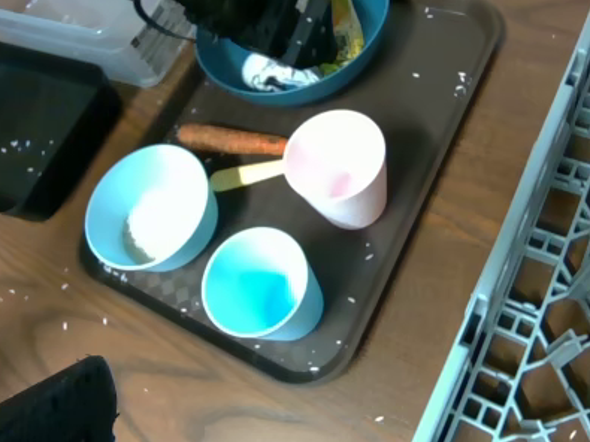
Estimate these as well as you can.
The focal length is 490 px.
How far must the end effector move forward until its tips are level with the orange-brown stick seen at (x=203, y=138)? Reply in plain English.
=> Projected onto the approach axis, the distance from the fingertips to the orange-brown stick seen at (x=203, y=138) comes to 383mm.
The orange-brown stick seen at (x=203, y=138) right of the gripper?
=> no
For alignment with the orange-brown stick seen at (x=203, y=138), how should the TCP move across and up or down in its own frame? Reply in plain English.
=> The alignment correction needed for the orange-brown stick seen at (x=203, y=138) in the gripper's own frame is 137mm left and 52mm down.
